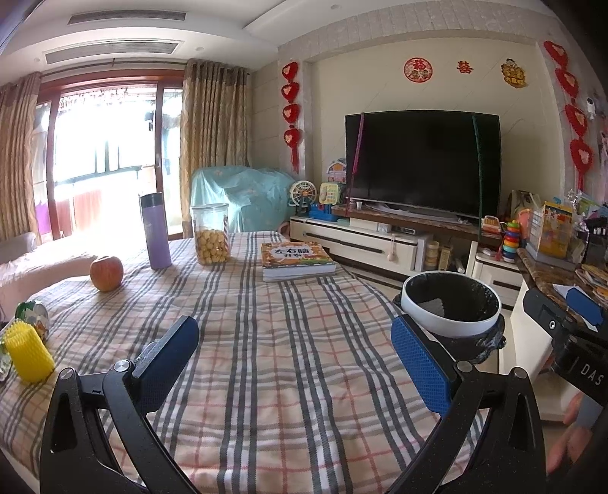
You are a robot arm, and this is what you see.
depth order the cream wall at (380, 87) vs the balcony door at (103, 152) - farther = balcony door
estimated depth of the point at (442, 202) (metres) = 1.31
Euclidean the white cabinet at (365, 243)–the bin at (451, 304) (metres) = 1.22
